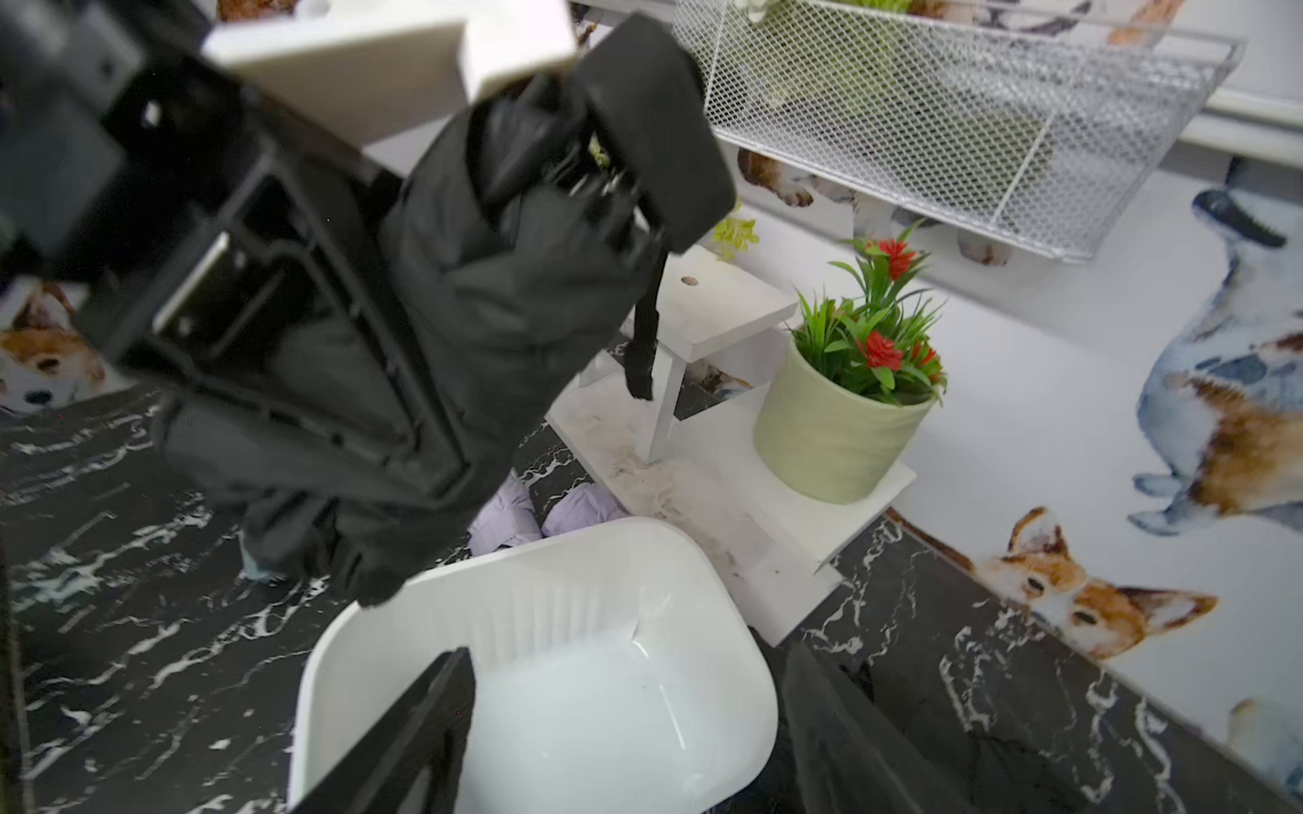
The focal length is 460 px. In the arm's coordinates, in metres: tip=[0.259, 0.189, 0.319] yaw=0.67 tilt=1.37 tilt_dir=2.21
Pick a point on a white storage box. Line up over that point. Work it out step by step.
White storage box: pixel (332, 635)
Spot straight below the gripper: below the image
Error right in the image ≈ -0.144 m
Error up in the image ≈ 0.082 m
Image right, in the arm's axes = (cos(yaw), sin(yaw)) = (cos(0.67), sin(0.67)) = (0.784, 0.621)
Image up, in the arm's axes = (-sin(yaw), cos(yaw)) = (-0.621, 0.784)
Move = error right × image right + error up × image up = -0.144 × (0.784, 0.621) + 0.082 × (-0.621, 0.784) = (-0.164, -0.025) m
Target = tip + move = (0.259, 0.189) + (-0.164, -0.025) = (0.095, 0.164) m
Length of the move = √((-0.164)² + (-0.025)²) = 0.166 m
Lined up to begin with (within 0.02 m)? 0.166 ≥ 0.02, so no
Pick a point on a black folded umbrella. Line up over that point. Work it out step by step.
Black folded umbrella: pixel (494, 282)
Spot straight below the gripper: below the image
Error right in the image ≈ -0.043 m
Error up in the image ≈ 0.063 m
Image right, in the arm's axes = (cos(yaw), sin(yaw)) = (cos(0.67), sin(0.67)) = (0.784, 0.621)
Image up, in the arm's axes = (-sin(yaw), cos(yaw)) = (-0.621, 0.784)
Move = error right × image right + error up × image up = -0.043 × (0.784, 0.621) + 0.063 × (-0.621, 0.784) = (-0.073, 0.023) m
Target = tip + move = (0.259, 0.189) + (-0.073, 0.023) = (0.186, 0.212) m
Length of the move = √((-0.073)² + 0.023²) = 0.077 m
Lined up to begin with (within 0.02 m)? 0.077 ≥ 0.02, so no
